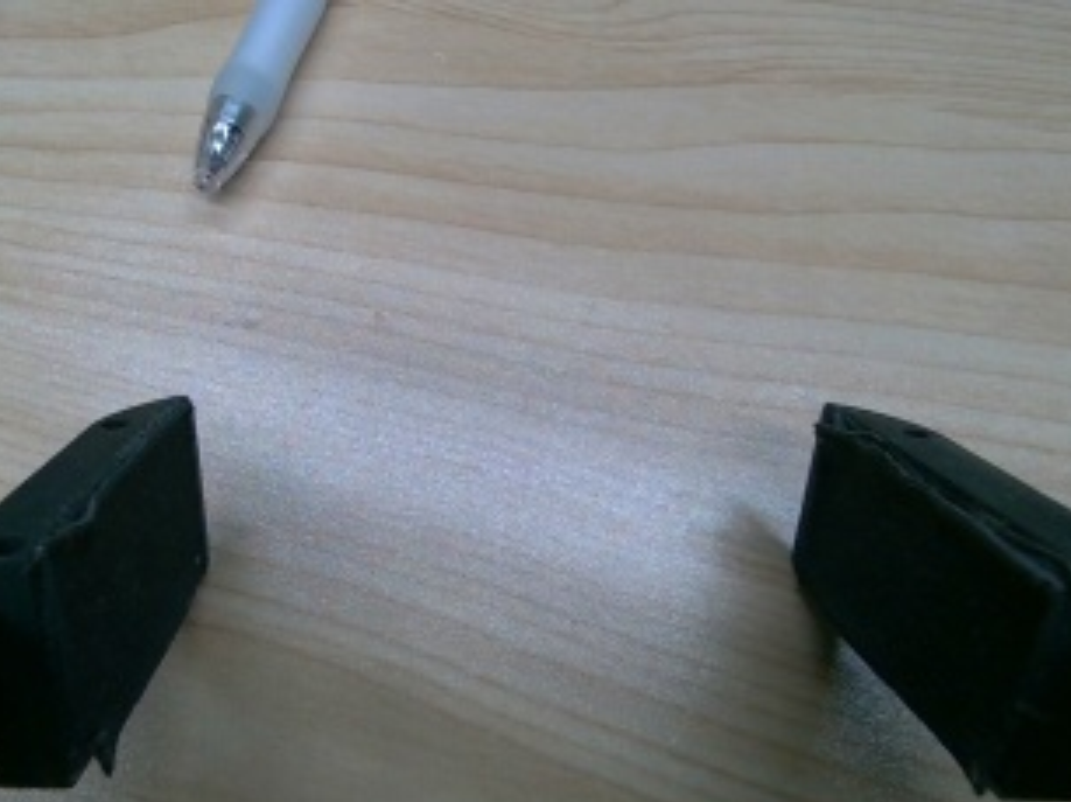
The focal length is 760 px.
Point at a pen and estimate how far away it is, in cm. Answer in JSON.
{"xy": [250, 89], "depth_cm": 12.9}
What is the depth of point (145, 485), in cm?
7.6
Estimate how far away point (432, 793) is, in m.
0.089
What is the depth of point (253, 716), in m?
0.093
